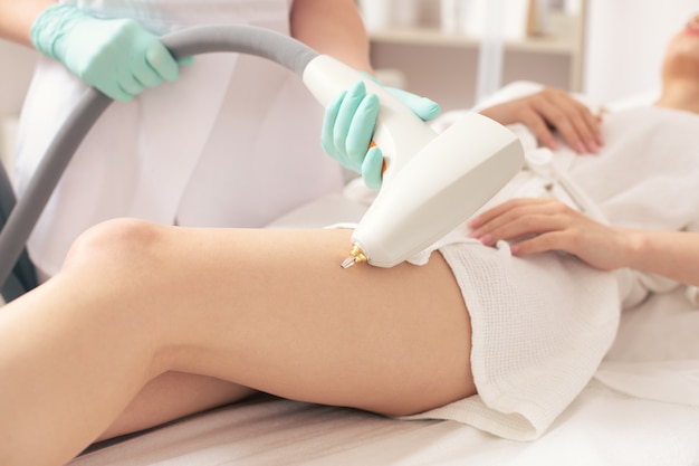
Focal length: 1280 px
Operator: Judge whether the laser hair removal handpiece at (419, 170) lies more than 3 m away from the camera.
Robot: no
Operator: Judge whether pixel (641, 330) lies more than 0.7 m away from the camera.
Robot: yes
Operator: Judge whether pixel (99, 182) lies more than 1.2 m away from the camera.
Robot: yes
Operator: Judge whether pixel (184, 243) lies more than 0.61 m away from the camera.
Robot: yes
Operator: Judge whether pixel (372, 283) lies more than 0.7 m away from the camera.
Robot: yes
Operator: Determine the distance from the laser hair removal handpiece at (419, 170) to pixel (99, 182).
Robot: About 0.59 m.
